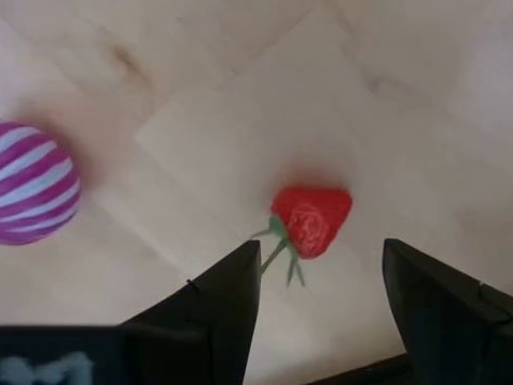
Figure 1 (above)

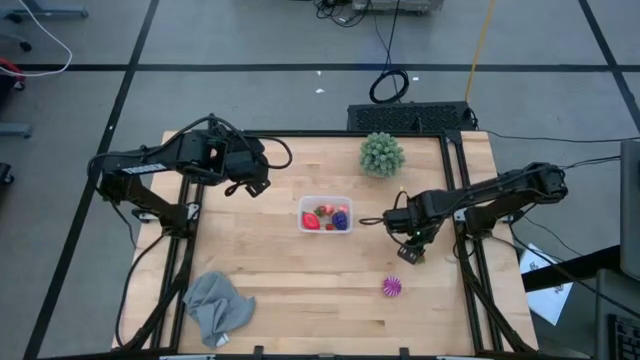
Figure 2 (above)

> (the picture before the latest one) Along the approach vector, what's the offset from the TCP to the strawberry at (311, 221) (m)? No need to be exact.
0.03
